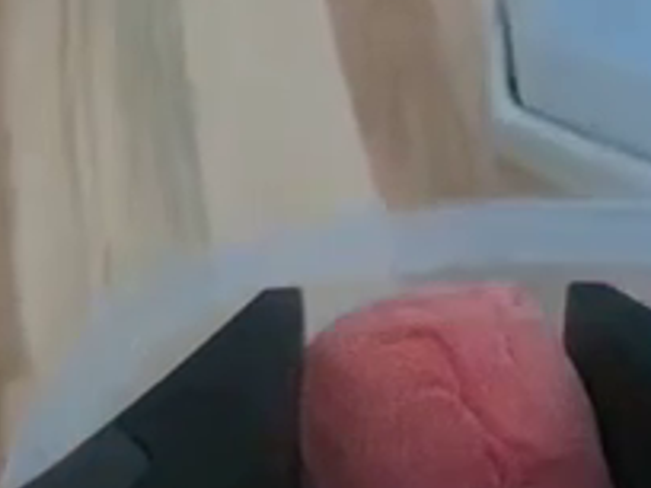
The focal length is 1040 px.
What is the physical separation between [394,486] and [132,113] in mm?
223

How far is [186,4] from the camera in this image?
0.317 meters

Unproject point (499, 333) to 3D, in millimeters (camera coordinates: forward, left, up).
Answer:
(95, -16, -8)

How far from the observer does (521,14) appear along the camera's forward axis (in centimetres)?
23.3

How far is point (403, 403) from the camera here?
9.1 centimetres

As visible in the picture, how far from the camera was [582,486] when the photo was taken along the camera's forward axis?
9.1cm

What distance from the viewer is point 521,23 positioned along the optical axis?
235mm

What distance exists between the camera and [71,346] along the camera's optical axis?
0.257m

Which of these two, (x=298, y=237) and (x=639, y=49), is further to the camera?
(x=298, y=237)

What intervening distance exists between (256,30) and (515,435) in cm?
23.4

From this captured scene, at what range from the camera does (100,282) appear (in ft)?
0.873

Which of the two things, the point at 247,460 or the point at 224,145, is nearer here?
the point at 247,460

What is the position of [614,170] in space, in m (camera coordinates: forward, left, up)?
(0.235, -0.066, 0.017)

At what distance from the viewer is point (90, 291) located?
265mm

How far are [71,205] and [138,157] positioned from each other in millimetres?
22

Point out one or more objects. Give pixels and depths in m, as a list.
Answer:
- pink fruit (429, 435): 0.089 m

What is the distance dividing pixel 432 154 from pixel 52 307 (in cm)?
10.4

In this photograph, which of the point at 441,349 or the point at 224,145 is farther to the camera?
the point at 224,145
